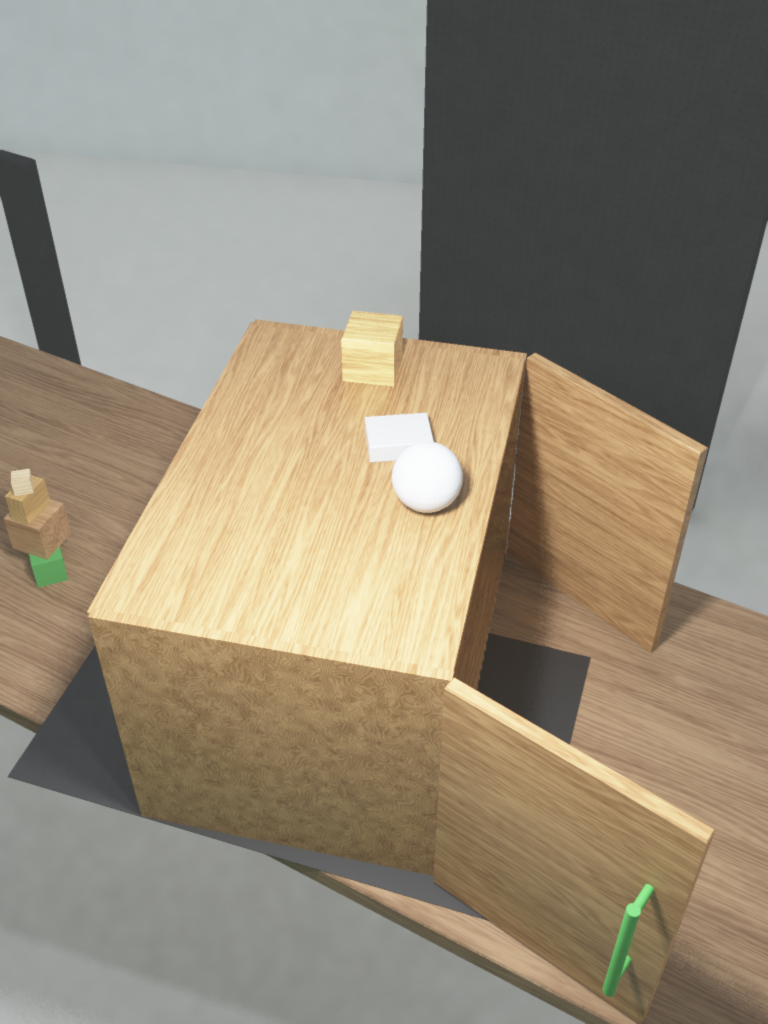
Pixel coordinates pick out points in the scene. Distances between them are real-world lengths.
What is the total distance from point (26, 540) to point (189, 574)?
18.86 inches

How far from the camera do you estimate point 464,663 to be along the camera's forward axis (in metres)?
1.32

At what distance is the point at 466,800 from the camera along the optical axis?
3.252 feet

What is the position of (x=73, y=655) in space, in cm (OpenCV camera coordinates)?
(-37.4, 17.3, 134.5)

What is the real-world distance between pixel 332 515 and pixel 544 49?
4.931 feet

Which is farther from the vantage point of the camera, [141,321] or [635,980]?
[141,321]

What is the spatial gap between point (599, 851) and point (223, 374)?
643mm

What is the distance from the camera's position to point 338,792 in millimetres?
1066

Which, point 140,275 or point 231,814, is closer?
point 231,814

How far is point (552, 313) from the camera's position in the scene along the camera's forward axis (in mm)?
2565

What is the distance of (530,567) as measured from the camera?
56.82 inches

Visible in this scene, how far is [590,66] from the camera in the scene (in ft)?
7.13

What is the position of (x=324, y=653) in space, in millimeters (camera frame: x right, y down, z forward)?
(-50, 119, 938)

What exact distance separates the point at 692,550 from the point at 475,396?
63.81 inches

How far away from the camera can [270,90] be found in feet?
12.91

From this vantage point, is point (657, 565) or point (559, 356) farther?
point (559, 356)

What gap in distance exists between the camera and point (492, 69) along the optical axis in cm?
227.9
